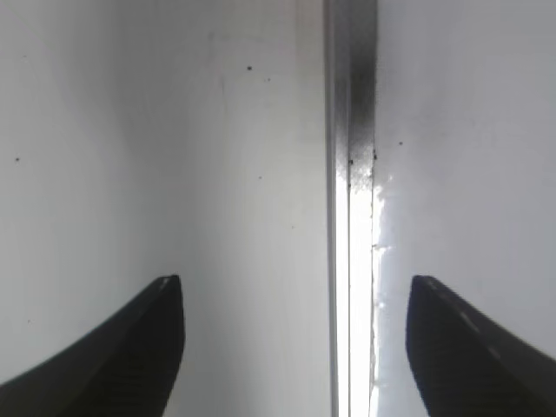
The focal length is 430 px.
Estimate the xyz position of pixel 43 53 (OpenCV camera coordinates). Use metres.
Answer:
(-0.096, -0.058, 0.178)

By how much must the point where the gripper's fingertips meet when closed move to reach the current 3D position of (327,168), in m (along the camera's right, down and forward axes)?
(0.019, -0.047, 0.069)

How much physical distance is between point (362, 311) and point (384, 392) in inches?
2.00

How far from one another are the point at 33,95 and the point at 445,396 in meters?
0.19

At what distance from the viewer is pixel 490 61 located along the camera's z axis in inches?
6.73

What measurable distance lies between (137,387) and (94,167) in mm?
129

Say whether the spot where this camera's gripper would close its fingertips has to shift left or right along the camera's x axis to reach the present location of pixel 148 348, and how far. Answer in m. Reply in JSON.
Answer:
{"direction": "left", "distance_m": 0.031}

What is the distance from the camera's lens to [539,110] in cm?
17.7

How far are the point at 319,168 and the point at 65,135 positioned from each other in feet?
0.37

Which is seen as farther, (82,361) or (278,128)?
(278,128)

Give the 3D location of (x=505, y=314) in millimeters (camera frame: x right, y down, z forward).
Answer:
(110, 58, 208)

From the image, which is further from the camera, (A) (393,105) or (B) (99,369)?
(A) (393,105)

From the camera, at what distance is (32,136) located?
19.0cm

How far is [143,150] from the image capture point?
0.623 ft

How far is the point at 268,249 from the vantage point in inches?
8.00

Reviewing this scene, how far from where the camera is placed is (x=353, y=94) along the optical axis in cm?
17.7

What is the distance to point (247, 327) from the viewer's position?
0.22 meters

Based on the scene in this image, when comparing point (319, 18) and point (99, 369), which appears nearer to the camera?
point (99, 369)

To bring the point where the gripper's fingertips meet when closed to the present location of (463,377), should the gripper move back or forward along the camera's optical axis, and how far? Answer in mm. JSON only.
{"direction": "back", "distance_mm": 36}

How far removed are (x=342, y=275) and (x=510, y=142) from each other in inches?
3.68

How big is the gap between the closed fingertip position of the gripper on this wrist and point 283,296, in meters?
0.09

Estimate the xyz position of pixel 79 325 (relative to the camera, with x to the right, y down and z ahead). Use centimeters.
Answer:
(-10.2, 6.7, 22.1)

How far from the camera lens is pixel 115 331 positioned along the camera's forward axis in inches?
3.43

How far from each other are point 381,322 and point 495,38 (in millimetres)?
136

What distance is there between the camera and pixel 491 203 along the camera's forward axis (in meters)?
0.19
